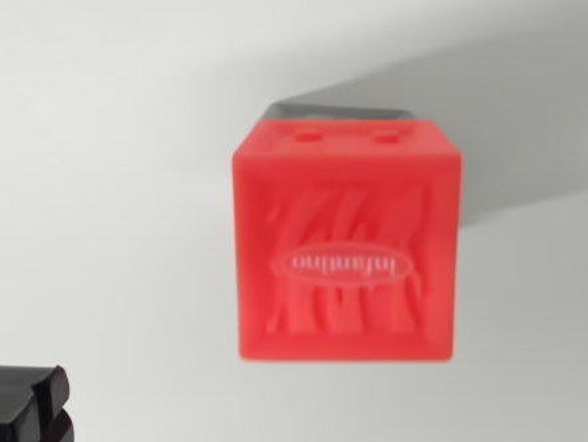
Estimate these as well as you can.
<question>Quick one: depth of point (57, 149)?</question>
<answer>Around 0.275 meters.</answer>
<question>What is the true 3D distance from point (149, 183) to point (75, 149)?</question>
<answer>Around 0.031 meters.</answer>
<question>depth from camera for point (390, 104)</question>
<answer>Around 0.259 meters.</answer>
